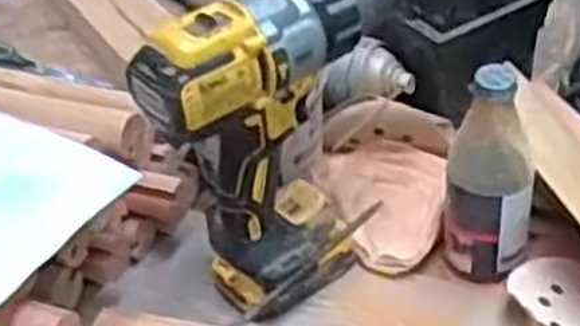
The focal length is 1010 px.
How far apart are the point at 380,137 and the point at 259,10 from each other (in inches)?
11.01

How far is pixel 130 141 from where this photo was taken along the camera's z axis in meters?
0.757

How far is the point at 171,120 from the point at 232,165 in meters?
0.083

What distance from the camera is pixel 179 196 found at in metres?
0.771

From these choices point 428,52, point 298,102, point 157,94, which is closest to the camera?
point 157,94

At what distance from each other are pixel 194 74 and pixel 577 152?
284mm

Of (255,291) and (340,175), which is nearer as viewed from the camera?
(255,291)

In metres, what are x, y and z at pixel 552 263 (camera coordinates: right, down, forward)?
(0.197, 0.075, 0.750)

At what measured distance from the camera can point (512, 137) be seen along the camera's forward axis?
704 millimetres

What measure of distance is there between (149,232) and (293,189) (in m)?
0.133

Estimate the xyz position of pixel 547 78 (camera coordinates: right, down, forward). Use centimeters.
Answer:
(24.3, -8.0, 95.6)

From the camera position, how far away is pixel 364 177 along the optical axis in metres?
0.856

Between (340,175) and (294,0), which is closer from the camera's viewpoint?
(294,0)

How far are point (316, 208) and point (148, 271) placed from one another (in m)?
0.156

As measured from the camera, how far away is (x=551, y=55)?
1.016 metres

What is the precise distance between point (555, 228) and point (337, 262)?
0.550ft

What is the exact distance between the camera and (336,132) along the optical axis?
867mm

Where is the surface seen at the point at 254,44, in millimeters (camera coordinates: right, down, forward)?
(-22, -72, 619)

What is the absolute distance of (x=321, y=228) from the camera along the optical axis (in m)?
0.737

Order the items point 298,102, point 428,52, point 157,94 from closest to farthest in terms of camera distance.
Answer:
1. point 157,94
2. point 298,102
3. point 428,52

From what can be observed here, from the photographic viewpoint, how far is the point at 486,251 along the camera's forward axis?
741 mm

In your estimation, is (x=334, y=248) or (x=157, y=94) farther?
(x=334, y=248)

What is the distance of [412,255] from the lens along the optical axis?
0.761 metres
